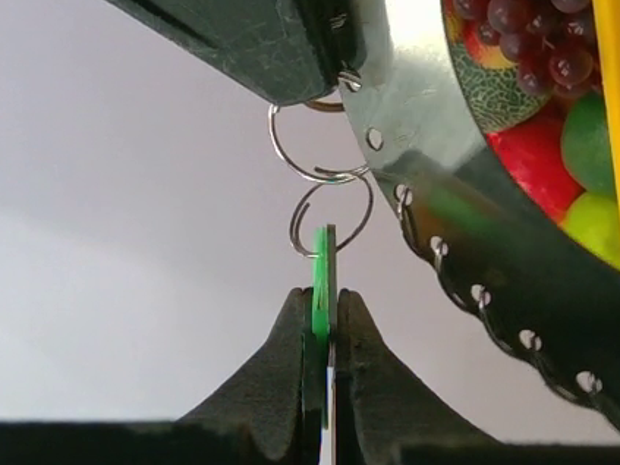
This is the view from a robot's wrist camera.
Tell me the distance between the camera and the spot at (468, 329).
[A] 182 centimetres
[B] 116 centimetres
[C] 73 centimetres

[C]

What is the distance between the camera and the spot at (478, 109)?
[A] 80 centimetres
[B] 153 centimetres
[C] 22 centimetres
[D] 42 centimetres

[D]

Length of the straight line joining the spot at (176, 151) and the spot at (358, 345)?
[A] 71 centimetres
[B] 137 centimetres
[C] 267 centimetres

[A]

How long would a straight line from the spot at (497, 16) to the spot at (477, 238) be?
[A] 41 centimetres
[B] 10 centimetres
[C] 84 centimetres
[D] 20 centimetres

[D]

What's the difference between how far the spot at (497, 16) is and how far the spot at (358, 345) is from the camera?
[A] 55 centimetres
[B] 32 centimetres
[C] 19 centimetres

[C]

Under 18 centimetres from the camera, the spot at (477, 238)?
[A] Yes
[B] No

[A]

